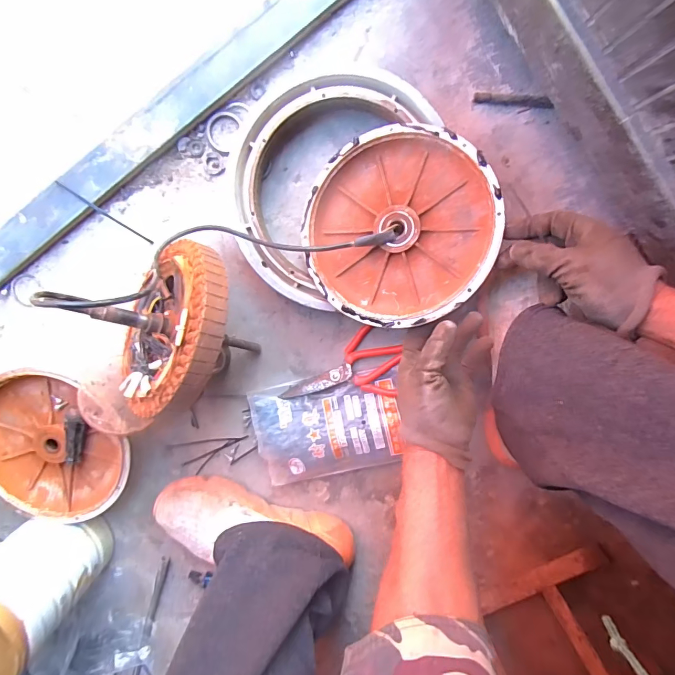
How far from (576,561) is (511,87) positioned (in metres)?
0.640

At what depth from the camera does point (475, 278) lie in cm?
41.6

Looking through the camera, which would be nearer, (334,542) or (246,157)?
(246,157)

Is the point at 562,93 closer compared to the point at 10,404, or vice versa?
the point at 562,93

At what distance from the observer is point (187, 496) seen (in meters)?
0.537

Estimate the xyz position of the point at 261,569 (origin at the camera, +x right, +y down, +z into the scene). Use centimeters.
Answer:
(-8.4, 25.8, 44.2)

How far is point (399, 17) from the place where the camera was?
0.448m

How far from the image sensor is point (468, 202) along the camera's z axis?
0.430m

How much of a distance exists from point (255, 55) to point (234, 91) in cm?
4.4

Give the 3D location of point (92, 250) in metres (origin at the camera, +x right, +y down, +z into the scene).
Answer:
(-0.316, -0.112, 0.511)

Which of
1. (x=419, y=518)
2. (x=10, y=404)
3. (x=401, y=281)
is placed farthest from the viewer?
(x=10, y=404)

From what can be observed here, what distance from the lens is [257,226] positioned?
0.467 metres

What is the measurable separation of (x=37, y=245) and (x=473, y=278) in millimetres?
523

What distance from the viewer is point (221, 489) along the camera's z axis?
1.794 feet

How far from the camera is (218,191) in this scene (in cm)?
48.1

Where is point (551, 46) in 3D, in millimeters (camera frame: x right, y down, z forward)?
(209, -283, 387)

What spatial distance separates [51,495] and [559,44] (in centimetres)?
80.6

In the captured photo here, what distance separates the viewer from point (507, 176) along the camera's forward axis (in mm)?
480

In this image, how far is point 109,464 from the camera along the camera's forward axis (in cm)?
54.6

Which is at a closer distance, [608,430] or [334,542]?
[608,430]

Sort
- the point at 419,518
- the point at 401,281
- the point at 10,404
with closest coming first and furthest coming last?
1. the point at 419,518
2. the point at 401,281
3. the point at 10,404

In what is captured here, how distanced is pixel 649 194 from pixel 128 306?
1.947 ft

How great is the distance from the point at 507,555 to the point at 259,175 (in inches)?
24.61
